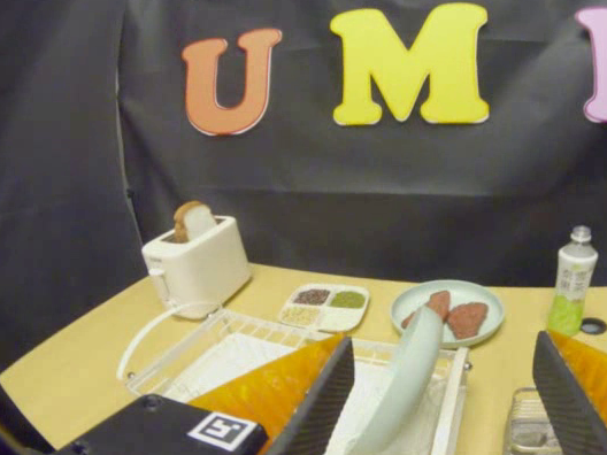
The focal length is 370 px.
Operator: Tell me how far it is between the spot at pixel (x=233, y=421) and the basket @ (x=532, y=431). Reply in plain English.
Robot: roughly 13 inches
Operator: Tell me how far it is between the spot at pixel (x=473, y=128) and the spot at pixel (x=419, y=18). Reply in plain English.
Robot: roughly 12 inches
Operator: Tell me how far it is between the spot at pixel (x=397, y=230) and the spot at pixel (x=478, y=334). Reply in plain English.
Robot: roughly 14 inches
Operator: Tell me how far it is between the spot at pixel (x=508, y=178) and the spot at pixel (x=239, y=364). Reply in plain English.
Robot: roughly 26 inches
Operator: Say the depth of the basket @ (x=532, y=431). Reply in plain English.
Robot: About 10 inches.
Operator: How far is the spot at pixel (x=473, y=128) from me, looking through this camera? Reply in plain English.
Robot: The camera is 26 inches from the spot at pixel (x=473, y=128).
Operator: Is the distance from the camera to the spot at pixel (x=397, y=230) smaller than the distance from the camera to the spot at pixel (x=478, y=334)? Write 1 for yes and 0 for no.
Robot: 0
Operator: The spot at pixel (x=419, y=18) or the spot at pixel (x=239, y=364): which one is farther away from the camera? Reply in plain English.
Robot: It would be the spot at pixel (x=419, y=18).
